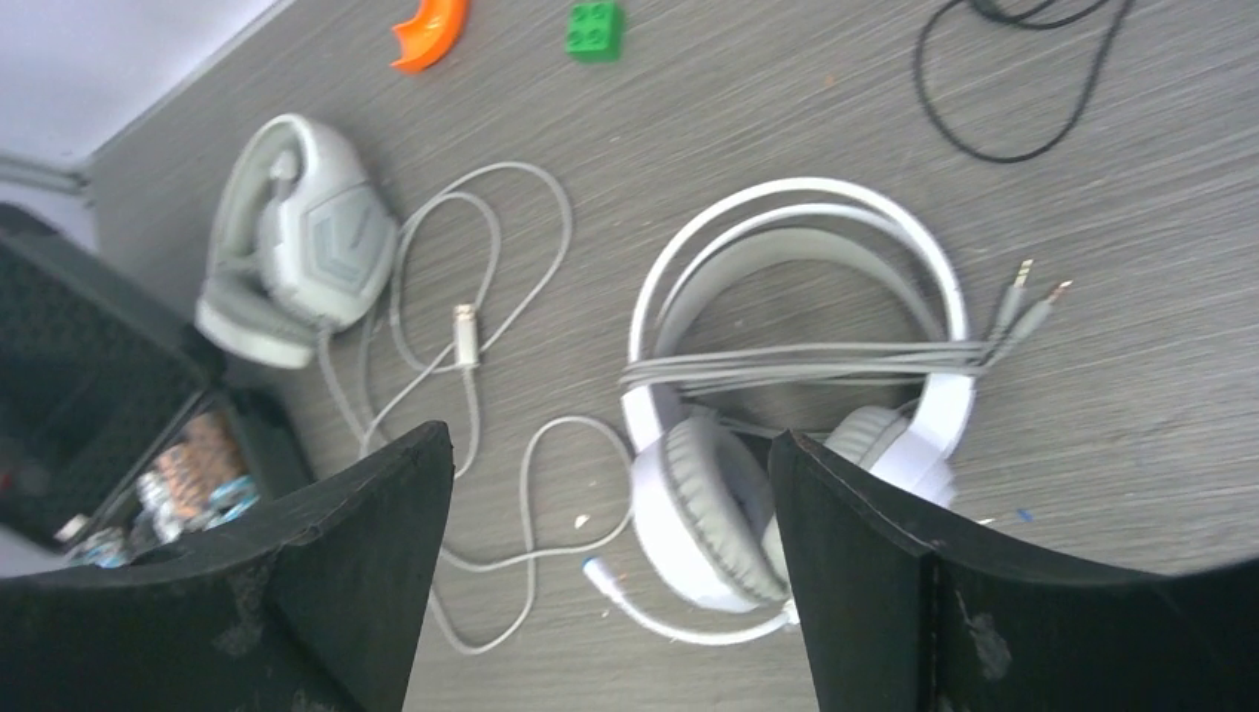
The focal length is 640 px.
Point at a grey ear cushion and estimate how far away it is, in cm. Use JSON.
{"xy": [723, 497], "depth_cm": 29.7}
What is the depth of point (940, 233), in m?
0.341
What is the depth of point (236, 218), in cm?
56.7
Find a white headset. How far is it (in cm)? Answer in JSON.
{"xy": [303, 233], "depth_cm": 44.7}
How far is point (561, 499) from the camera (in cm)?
44.7
